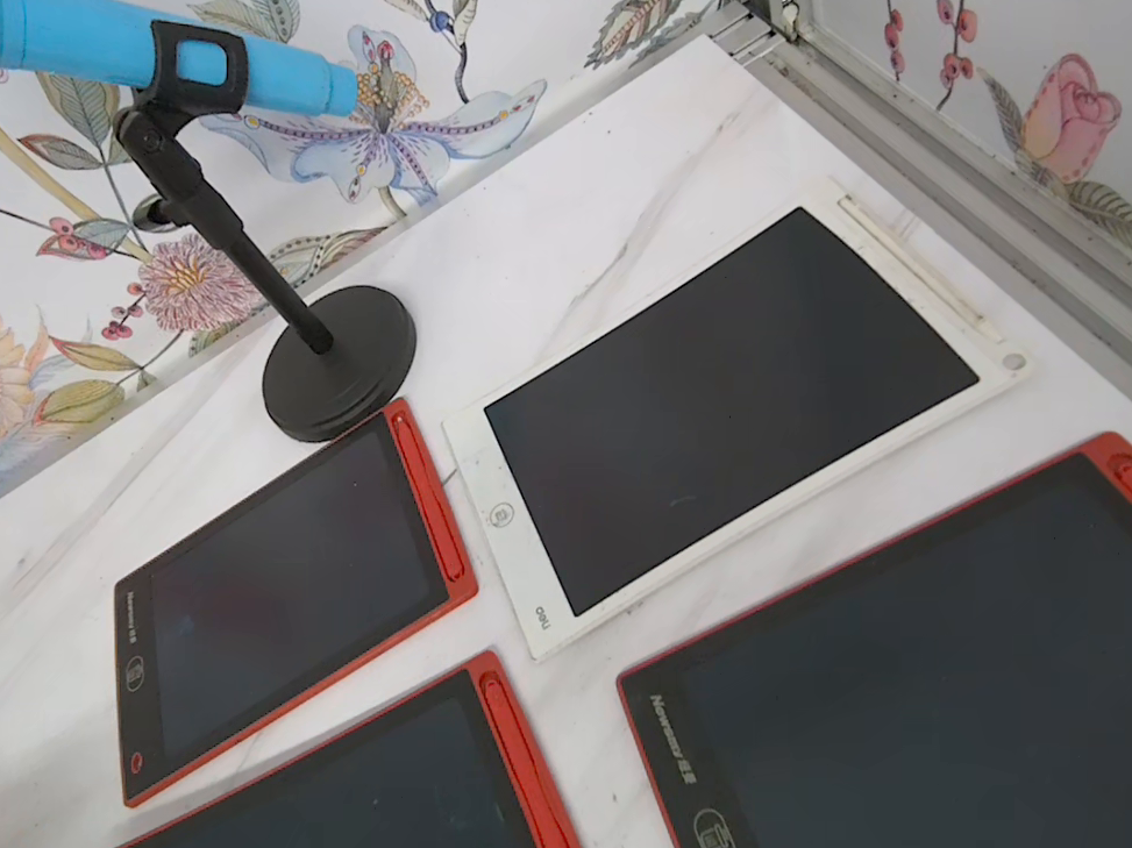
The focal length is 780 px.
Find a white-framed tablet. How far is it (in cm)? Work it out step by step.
Location: (804, 351)
Endpoints: (483, 532), (936, 270)
Size in the image = √((936 - 483)² + (532 - 270)²) = 523 px
True size ≈ 25.5 cm
Distance = focal length · true size / size in the image = 780 · 25.5 / 523 = 38.0 cm
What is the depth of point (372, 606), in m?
0.420
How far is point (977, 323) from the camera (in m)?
0.361
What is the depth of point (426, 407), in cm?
48.0
